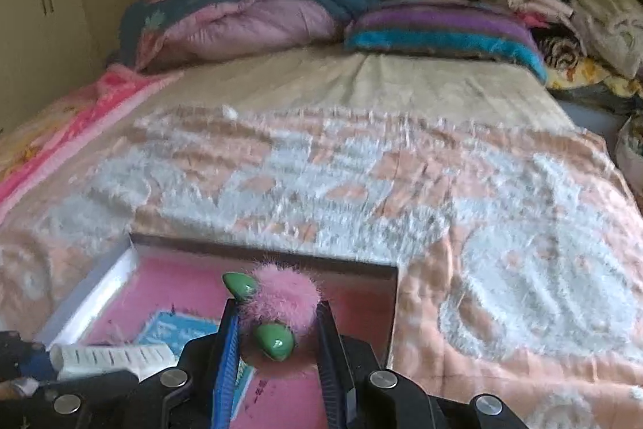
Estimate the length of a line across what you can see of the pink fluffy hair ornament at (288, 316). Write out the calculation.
Actual span ~ 2.4 cm
Endpoints: (245, 327), (315, 310)
Span in the image = sqrt((315 - 245)**2 + (327 - 310)**2) = 72 px
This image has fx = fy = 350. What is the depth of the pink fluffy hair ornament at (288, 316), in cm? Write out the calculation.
Depth = focal length * actual span / span in the image = 350 * 2.4 / 72 = 11.7 cm
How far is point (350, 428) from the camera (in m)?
0.064
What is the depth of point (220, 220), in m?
0.436
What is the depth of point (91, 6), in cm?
216.6
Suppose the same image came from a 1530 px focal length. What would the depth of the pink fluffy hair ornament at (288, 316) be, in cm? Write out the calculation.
Depth = focal length * actual span / span in the image = 1530 * 2.4 / 72 = 51.0 cm
